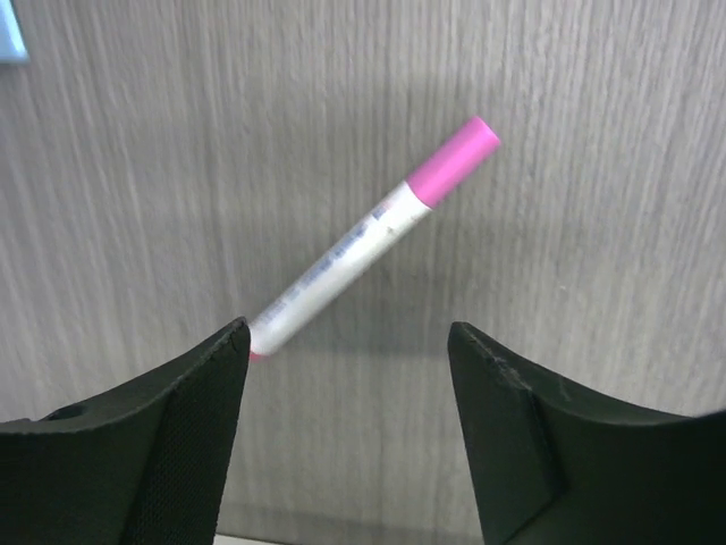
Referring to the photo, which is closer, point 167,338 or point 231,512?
point 167,338

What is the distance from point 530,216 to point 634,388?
3.05 inches

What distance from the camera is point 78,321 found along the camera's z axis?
0.196 meters

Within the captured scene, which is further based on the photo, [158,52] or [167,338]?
[167,338]

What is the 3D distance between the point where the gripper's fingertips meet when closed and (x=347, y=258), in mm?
25

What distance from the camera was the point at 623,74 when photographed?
0.434ft

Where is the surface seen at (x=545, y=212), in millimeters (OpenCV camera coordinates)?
(61, -21, 149)

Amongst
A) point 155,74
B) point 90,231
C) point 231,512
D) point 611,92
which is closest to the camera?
point 611,92

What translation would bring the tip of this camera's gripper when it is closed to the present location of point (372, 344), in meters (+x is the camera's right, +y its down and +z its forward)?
(0.007, 0.009, 0.026)

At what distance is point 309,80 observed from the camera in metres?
0.147

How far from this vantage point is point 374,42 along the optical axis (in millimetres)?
140

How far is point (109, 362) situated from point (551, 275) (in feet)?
0.627

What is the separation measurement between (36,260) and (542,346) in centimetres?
21.1

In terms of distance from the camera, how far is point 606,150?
0.459 ft

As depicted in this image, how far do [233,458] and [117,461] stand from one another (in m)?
0.154

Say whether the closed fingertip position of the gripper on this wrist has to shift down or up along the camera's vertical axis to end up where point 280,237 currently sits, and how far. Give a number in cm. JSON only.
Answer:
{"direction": "up", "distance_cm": 3.2}

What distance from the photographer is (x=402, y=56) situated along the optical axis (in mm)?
140

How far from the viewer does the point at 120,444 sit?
67 millimetres

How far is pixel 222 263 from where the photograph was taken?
0.175m

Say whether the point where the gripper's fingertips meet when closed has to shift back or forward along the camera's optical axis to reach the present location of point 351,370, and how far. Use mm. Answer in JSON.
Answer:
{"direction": "forward", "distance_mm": 32}

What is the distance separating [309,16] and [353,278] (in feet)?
0.289

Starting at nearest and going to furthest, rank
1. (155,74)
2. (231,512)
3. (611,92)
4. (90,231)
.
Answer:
(611,92)
(155,74)
(90,231)
(231,512)

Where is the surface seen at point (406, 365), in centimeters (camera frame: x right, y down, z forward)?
(1.7, 3.6, 17.6)

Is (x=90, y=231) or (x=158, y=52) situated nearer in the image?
(x=158, y=52)

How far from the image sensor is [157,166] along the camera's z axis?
0.166 metres

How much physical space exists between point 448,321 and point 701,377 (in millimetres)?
92

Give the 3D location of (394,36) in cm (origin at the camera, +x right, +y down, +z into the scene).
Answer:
(0.9, -7.5, 13.9)
